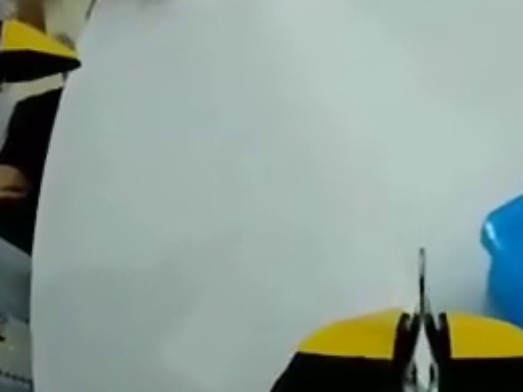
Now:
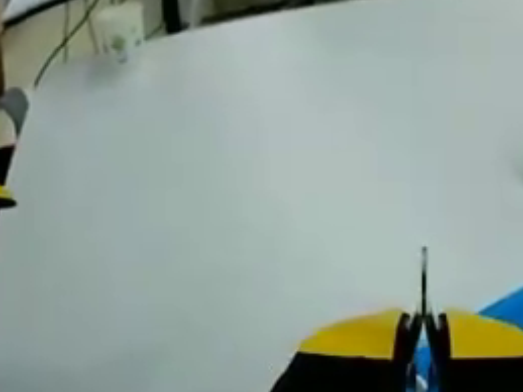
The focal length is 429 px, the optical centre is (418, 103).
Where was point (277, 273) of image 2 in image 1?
[365, 147]
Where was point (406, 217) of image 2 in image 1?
[497, 89]
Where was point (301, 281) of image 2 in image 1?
[392, 153]
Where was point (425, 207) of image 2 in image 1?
[514, 80]
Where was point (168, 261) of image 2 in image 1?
[240, 147]
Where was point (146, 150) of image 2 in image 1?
[210, 50]
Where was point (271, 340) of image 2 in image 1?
[362, 215]
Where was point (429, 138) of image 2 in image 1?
[508, 21]
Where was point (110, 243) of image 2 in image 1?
[173, 138]
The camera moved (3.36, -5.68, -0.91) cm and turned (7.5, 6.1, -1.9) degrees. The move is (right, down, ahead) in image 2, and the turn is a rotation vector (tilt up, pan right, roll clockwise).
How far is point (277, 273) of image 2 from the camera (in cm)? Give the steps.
In image 1: (365, 147)
Lens distortion: too large to triangulate
Depth by eye ≈ 27.0 cm
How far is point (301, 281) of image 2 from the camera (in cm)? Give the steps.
In image 1: (392, 153)
Lens distortion: too large to triangulate
Depth by eye ≈ 26.7 cm
